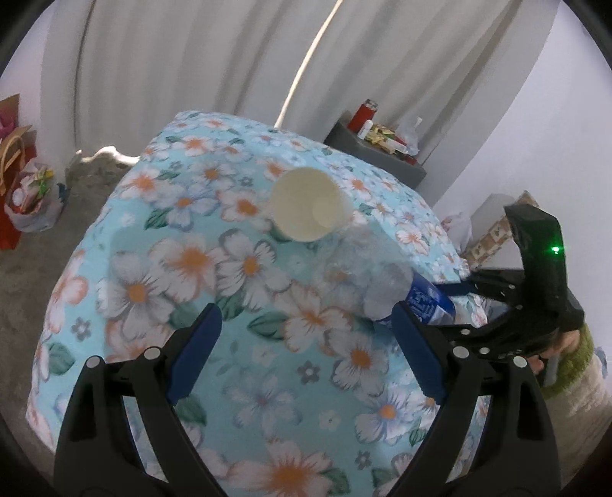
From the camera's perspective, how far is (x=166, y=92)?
78.4 centimetres

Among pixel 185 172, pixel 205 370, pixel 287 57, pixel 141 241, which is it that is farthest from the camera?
pixel 287 57

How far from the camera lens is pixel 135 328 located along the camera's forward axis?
0.130 m

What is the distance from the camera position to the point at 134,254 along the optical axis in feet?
0.521

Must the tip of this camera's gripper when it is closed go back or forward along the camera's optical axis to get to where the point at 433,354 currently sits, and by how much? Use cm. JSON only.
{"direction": "back", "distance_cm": 6.1}

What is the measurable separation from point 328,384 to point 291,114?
1.127m

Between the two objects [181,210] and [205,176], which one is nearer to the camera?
[181,210]

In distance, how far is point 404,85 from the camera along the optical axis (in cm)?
108.8

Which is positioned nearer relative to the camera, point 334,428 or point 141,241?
point 334,428

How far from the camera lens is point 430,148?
1.375 meters

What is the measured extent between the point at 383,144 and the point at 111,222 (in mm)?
1199

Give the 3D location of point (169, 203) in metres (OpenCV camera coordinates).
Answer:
(-0.142, -0.042, 0.209)

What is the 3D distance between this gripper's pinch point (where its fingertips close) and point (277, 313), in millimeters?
69

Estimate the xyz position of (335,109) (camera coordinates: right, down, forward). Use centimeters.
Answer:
(14.2, -68.5, 104.1)

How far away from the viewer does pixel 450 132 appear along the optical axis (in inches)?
48.00

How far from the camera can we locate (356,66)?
0.864 m

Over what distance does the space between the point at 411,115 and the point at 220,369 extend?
1.557 meters

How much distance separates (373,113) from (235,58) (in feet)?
2.408

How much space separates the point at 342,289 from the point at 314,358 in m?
0.084

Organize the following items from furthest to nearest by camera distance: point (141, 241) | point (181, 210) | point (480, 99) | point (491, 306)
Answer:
1. point (491, 306)
2. point (480, 99)
3. point (181, 210)
4. point (141, 241)

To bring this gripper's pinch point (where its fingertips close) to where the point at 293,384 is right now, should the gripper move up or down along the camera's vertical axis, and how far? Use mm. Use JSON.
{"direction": "down", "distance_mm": 71}

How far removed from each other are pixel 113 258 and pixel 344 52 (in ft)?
3.796

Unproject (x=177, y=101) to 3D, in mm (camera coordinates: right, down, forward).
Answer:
(-623, -684, 843)

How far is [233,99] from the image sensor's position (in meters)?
0.935

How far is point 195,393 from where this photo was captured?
0.123 meters

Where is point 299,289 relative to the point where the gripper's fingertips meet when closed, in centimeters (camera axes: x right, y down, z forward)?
(-0.7, 0.8, 8.9)

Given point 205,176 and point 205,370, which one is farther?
point 205,176
